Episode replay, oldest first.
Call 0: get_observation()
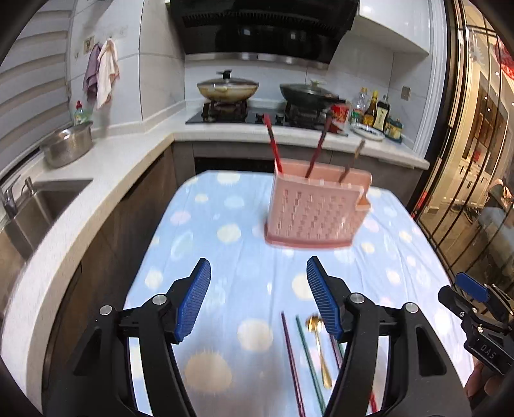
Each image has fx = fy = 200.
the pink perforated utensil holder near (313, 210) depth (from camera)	31.4 centimeters
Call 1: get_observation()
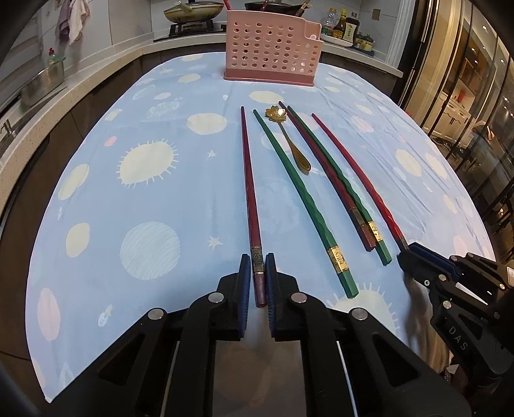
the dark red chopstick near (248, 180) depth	16.8 centimeters
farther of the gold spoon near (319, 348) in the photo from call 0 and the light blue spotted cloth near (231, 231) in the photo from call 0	The light blue spotted cloth
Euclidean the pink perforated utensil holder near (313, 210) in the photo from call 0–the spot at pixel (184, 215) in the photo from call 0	26.9 centimeters
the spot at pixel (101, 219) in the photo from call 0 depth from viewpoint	33.2 centimeters
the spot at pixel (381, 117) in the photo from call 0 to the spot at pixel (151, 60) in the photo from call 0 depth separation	33.8 centimeters
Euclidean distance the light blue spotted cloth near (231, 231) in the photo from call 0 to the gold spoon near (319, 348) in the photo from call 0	26.7 centimeters
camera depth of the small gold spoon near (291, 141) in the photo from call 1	20.9 centimeters
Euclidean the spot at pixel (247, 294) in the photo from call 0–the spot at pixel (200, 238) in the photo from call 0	14.5 centimeters
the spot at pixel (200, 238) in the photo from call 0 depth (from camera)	36.5 centimeters
